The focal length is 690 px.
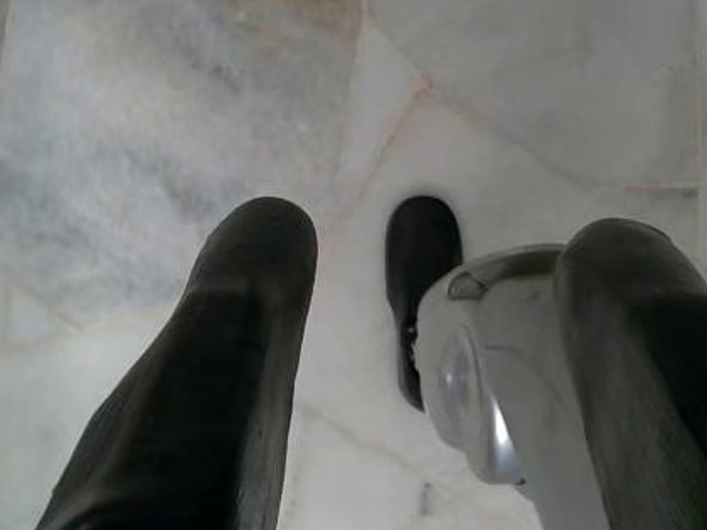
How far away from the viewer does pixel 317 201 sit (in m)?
0.636

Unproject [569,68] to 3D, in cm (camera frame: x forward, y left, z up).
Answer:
(62.8, -20.4, 18.6)

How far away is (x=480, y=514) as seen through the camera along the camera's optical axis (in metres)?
0.662

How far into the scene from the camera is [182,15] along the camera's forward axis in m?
0.621

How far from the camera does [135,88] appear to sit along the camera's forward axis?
0.627 m

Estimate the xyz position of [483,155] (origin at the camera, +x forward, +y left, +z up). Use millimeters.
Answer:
(634, -122, 102)

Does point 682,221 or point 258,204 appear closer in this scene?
point 258,204

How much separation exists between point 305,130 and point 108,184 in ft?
0.613

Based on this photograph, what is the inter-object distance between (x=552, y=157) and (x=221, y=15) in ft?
1.099

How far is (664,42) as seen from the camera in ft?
2.059

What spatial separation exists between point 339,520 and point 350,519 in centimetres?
1.1

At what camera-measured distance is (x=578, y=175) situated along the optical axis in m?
0.638

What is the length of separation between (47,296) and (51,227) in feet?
0.209

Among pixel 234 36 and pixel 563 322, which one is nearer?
pixel 563 322

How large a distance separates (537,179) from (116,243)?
39.6 centimetres

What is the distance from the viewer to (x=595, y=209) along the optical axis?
642 millimetres

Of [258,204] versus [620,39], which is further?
[620,39]

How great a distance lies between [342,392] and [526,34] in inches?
14.90

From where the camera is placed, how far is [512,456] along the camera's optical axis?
232mm

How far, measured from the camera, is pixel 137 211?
0.636m

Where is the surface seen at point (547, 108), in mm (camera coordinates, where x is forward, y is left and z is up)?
(631, -183, 147)
